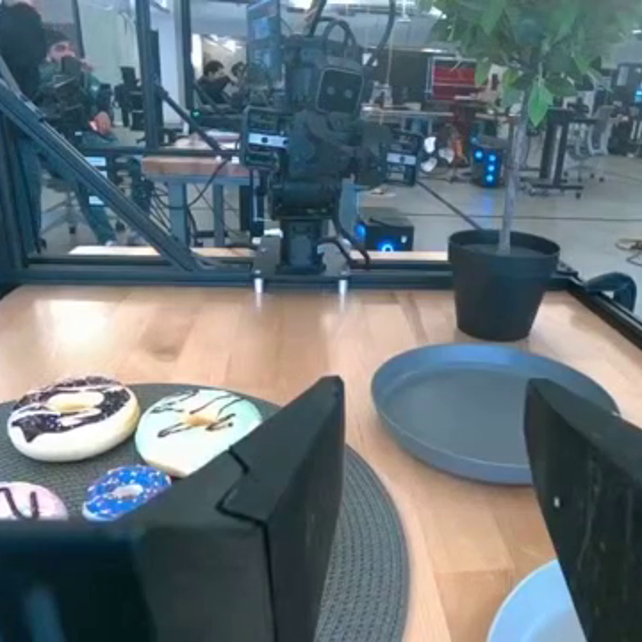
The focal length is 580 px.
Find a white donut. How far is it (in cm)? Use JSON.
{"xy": [202, 419], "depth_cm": 38.8}
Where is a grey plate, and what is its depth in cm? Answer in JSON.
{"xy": [448, 389], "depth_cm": 50.0}
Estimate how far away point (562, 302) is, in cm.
75.9
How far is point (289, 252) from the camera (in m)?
0.74
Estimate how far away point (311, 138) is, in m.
0.56
